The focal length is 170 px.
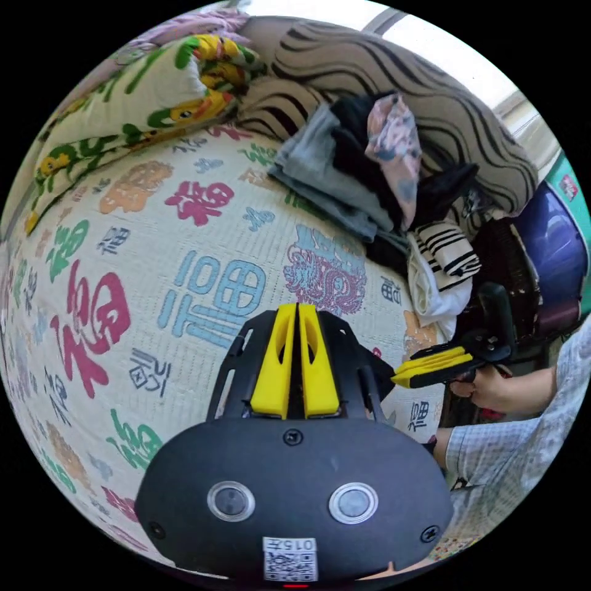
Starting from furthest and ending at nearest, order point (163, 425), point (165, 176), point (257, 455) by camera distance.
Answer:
point (165, 176) → point (163, 425) → point (257, 455)

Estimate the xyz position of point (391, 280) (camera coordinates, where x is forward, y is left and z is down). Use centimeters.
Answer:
(35.5, -21.0, -4.9)

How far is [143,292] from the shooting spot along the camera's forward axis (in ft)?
0.611

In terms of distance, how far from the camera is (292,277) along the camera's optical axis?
0.270m

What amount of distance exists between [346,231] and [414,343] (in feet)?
0.957

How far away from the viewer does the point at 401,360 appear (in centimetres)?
30.4

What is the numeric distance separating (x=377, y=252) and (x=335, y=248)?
0.107 meters

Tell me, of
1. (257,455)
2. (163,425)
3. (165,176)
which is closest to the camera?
(257,455)

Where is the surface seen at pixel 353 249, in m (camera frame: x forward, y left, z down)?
(0.338, -0.114, -0.110)

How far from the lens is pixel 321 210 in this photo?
1.119 ft

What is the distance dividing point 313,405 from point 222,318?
191mm

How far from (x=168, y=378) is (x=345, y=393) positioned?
0.729 feet

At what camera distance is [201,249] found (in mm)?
233

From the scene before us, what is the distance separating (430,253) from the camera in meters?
0.343

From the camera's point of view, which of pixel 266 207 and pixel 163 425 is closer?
pixel 163 425

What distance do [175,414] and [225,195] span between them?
0.365 metres

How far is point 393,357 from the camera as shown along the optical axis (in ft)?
0.976

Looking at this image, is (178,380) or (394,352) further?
(394,352)

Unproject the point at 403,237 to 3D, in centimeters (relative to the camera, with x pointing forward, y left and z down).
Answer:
(36.3, -26.1, -15.9)

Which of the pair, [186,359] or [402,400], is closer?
[186,359]

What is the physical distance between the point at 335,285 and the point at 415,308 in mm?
219

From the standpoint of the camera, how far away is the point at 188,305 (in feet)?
0.676

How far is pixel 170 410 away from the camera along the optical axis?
16.0cm
